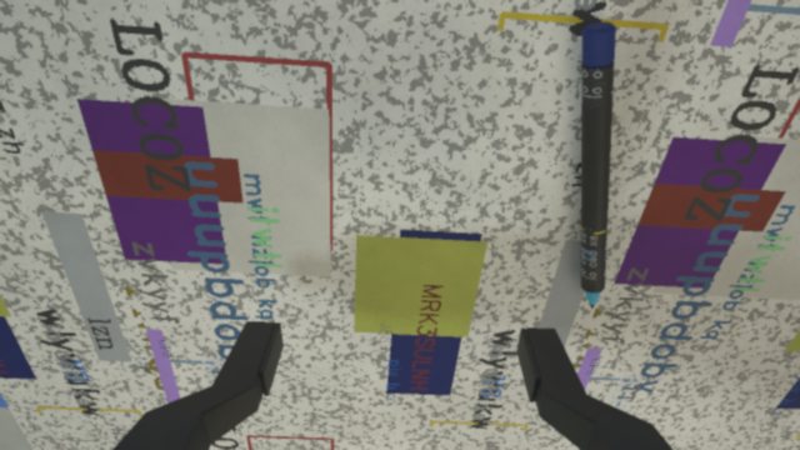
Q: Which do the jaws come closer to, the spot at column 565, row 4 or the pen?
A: the pen
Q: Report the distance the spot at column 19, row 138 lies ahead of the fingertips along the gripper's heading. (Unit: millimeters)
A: 30 millimeters
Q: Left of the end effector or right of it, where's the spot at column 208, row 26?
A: left
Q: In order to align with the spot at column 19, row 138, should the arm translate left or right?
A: left
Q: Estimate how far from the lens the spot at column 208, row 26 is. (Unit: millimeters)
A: 136 millimeters
